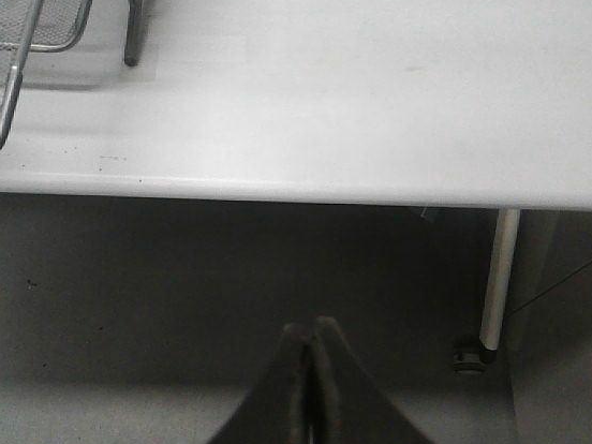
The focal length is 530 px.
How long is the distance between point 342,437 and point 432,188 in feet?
1.192

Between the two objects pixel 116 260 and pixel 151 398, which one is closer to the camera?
pixel 151 398

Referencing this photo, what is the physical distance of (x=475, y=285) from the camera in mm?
1131

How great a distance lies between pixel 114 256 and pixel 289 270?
0.373 m

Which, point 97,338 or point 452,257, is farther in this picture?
point 452,257

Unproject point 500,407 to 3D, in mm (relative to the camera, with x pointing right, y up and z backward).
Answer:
(395, -358, -1025)

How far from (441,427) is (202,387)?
464 millimetres

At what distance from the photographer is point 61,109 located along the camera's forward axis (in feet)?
1.419

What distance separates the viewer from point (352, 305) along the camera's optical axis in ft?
3.614

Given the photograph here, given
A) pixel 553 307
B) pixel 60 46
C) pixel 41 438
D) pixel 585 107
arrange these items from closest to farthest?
pixel 60 46 < pixel 585 107 < pixel 553 307 < pixel 41 438

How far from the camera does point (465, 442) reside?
99.9cm

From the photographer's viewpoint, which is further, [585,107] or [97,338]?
[97,338]

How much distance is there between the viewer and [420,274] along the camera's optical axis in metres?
1.136

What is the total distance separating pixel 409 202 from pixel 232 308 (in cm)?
74.4

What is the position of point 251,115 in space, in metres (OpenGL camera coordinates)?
(-0.037, 0.088, -0.437)

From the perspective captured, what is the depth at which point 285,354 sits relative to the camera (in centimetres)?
9.6

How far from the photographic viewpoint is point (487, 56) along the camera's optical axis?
0.471 metres

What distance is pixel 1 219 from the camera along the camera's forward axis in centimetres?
116.2

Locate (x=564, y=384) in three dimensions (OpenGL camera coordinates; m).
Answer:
(0.387, -0.234, -0.762)

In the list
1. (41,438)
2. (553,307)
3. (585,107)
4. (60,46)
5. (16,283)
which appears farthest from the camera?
(16,283)

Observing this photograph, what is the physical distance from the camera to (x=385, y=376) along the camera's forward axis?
41.08 inches

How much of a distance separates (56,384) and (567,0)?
1.028 meters

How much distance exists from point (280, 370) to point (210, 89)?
1.272ft
